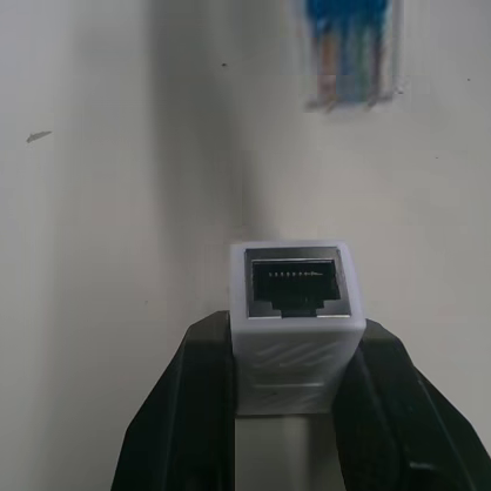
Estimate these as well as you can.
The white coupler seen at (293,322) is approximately 2.1 cm in width.
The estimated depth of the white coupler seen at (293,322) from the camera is 7.2 cm.
